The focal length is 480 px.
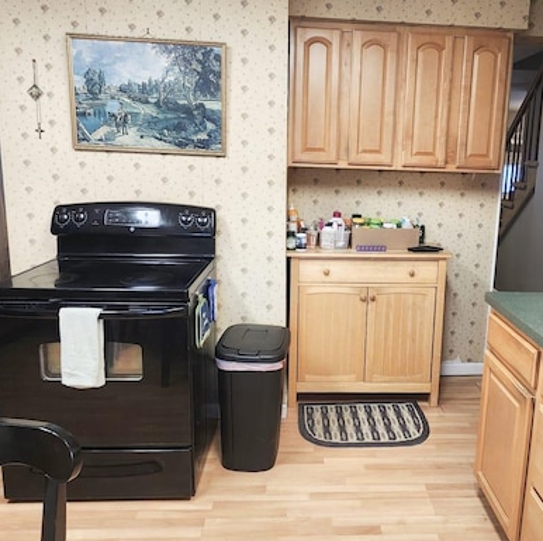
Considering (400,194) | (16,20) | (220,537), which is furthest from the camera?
(400,194)

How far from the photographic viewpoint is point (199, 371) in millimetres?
2187

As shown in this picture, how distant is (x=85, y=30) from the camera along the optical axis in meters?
2.45

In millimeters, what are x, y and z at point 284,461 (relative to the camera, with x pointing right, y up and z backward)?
(75, -907, -2367)

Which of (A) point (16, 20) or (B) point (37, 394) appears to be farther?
(A) point (16, 20)

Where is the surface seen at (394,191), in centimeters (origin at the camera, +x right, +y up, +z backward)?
(80, 51, -303)

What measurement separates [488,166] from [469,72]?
21.8 inches

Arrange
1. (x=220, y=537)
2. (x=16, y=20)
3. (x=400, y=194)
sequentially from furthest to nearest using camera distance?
(x=400, y=194)
(x=16, y=20)
(x=220, y=537)

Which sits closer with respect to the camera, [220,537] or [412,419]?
[220,537]

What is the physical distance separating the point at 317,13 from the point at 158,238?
5.06 feet

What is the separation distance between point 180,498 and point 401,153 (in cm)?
206

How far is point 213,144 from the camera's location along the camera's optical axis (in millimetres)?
2543

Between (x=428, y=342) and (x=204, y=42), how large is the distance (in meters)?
2.04

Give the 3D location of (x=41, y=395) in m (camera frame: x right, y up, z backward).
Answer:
(-0.89, -0.48, -2.02)

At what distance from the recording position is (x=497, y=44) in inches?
101

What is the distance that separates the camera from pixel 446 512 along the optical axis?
78.0 inches

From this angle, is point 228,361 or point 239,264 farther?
point 239,264

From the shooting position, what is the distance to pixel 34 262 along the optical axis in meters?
2.70

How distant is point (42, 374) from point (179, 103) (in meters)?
1.42

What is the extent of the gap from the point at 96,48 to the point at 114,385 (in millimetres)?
1656

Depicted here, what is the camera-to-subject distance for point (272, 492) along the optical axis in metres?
2.16

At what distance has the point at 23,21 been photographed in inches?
96.4

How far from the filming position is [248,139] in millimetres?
2539
